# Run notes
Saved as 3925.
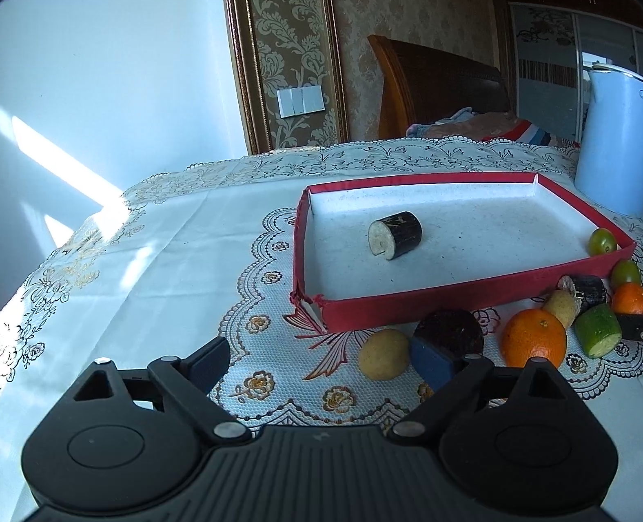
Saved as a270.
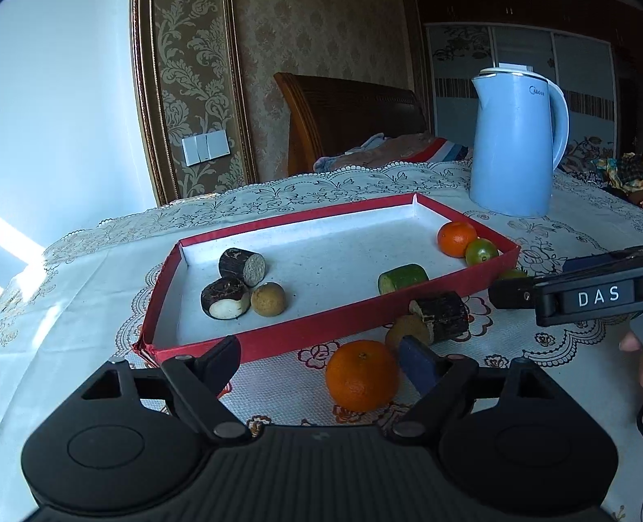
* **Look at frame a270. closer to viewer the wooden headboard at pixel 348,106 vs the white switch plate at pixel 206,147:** the white switch plate
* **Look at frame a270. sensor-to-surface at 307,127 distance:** 1.178 m
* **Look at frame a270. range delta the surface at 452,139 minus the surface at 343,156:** 2.022 m
